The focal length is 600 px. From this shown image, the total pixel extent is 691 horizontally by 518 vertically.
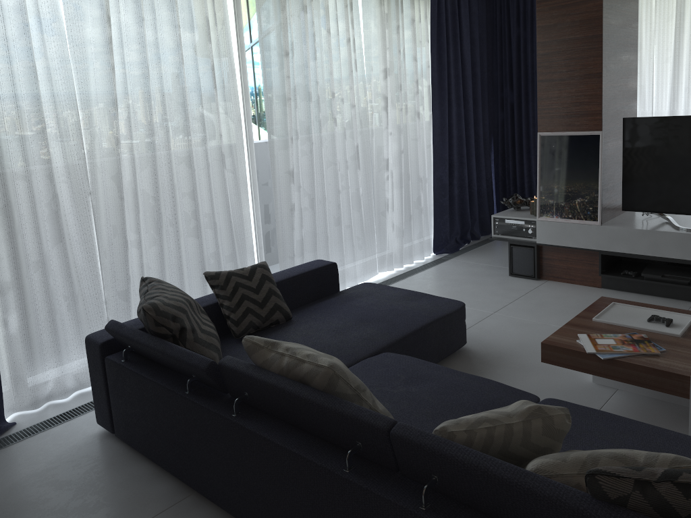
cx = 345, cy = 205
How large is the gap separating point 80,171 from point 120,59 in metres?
0.69

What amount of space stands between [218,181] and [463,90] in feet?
10.1

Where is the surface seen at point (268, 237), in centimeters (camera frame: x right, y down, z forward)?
(-59, 24, 458)

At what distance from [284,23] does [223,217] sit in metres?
1.43

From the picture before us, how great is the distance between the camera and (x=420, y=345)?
10.7 feet

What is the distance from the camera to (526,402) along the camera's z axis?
5.67 ft

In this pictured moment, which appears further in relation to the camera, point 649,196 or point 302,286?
point 649,196

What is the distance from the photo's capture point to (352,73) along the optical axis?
476cm

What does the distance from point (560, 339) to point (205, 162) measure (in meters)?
2.40

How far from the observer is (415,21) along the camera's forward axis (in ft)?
17.5

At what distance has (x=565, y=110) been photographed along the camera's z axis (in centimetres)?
454

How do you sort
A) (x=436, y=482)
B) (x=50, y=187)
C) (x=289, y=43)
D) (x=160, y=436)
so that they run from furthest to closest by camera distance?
(x=289, y=43)
(x=50, y=187)
(x=160, y=436)
(x=436, y=482)

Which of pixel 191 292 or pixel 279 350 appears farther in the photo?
pixel 191 292

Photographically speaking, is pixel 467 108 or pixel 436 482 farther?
pixel 467 108

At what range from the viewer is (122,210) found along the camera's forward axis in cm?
346

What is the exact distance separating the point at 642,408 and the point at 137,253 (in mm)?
2853

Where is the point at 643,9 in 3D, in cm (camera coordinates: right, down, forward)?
(272, -179, 544)

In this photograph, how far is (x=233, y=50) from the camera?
4151 mm

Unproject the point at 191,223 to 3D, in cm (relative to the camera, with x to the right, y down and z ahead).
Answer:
(-99, 12, 386)

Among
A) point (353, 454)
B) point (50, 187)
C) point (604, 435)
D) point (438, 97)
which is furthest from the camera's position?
point (438, 97)

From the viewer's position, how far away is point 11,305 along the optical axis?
10.2 feet

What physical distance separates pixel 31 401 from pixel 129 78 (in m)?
1.88

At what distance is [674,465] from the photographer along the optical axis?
1.45m
